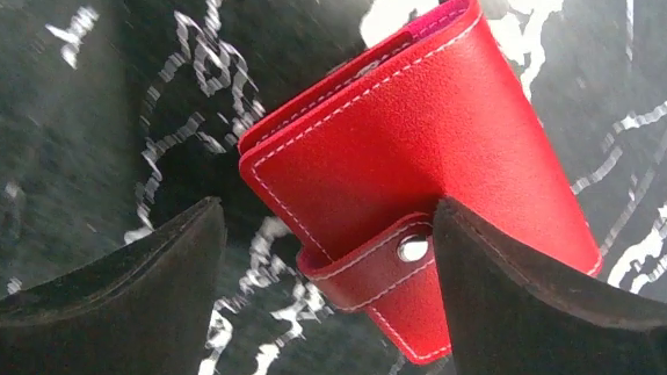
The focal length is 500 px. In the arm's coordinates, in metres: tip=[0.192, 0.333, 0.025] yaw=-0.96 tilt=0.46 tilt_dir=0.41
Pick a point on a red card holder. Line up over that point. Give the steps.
Red card holder: pixel (410, 131)
Where the gripper would land: (327, 206)
Error right in the image ≈ 0.019 m
Error up in the image ≈ 0.029 m
Image right, in the arm's axes = (cos(yaw), sin(yaw)) = (cos(-0.96), sin(-0.96)) = (0.574, -0.819)
Image up, in the arm's axes = (-sin(yaw), cos(yaw)) = (0.819, 0.574)
Move = error right × image right + error up × image up = 0.019 × (0.574, -0.819) + 0.029 × (0.819, 0.574) = (0.035, 0.001) m
Goal = tip + move = (0.192, 0.333) + (0.035, 0.001) = (0.227, 0.334) m
Distance to move = √(0.035² + 0.001²) = 0.035 m
Lined up to begin with (within 0.02 m)? 0.035 ≥ 0.02, so no
